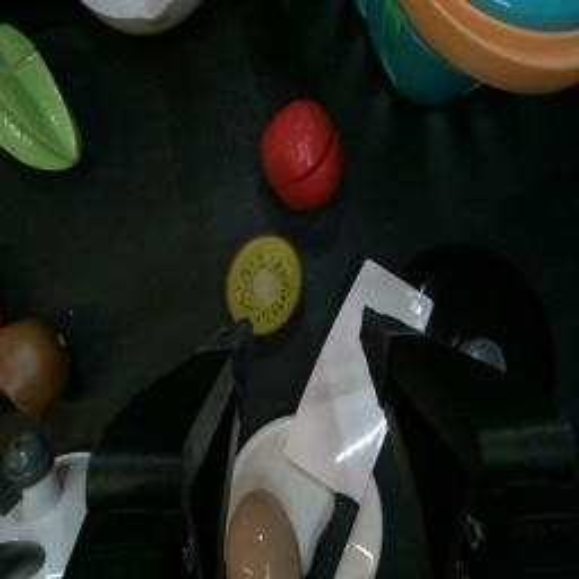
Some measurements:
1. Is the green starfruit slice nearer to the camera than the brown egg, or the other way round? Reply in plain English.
The brown egg sits closer.
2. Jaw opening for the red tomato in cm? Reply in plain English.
5.7 cm or so.
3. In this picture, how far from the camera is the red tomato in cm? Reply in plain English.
24.0 cm.
